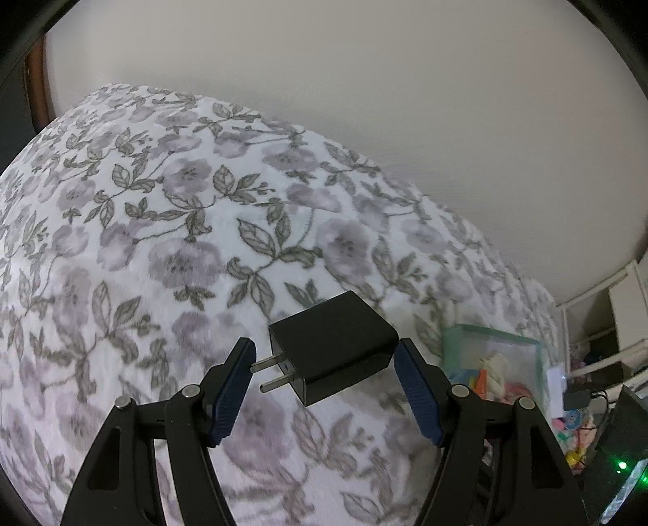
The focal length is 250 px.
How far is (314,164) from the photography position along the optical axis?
1.068 ft

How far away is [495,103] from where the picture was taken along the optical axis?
0.229 metres

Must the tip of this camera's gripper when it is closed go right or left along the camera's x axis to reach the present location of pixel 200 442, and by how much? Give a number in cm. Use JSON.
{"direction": "left", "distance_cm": 3.3}

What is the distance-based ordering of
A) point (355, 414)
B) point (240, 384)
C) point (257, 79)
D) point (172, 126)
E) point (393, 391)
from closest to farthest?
point (240, 384) < point (355, 414) < point (393, 391) < point (172, 126) < point (257, 79)

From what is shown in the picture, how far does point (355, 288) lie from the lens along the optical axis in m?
0.261

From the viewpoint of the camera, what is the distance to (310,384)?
101 mm

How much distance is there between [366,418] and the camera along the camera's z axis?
20.6 centimetres

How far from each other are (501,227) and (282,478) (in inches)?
20.35

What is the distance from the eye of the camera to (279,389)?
0.195 metres

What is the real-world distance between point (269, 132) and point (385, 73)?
7.88 inches

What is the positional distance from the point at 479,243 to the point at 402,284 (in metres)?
0.220

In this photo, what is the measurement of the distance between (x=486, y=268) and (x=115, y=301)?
51.0cm

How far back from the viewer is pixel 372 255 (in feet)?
0.934

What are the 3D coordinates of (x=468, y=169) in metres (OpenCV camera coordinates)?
(0.241, -0.180, 0.333)

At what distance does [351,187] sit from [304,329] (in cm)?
26.2

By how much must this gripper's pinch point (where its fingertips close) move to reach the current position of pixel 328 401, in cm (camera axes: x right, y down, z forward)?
(0.5, 7.5, 7.3)

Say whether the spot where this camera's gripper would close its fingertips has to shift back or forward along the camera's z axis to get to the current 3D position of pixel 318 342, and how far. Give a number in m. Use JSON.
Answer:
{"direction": "back", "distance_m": 0.018}

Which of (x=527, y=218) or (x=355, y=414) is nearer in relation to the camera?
(x=355, y=414)

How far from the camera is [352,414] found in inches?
8.03

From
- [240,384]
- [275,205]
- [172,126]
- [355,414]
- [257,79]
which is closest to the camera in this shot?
[240,384]

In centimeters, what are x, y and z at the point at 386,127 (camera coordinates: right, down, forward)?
(10.0, -23.8, 33.1)

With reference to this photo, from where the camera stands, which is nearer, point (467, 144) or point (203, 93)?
point (467, 144)

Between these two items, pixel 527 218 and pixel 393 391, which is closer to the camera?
pixel 393 391

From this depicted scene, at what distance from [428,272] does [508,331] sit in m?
0.196

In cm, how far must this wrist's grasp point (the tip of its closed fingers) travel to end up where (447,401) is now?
7.6

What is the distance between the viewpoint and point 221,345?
19.6 centimetres

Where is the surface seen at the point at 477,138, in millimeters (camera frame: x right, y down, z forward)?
(240, -217, 287)
